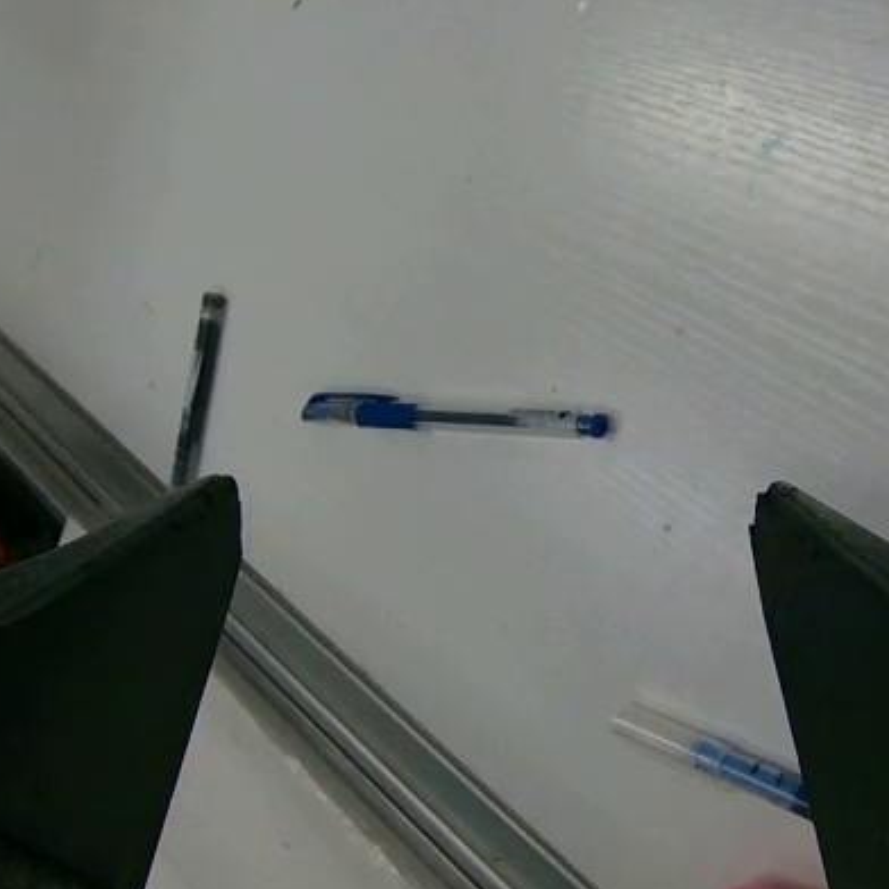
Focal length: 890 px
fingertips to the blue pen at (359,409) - 21 cm
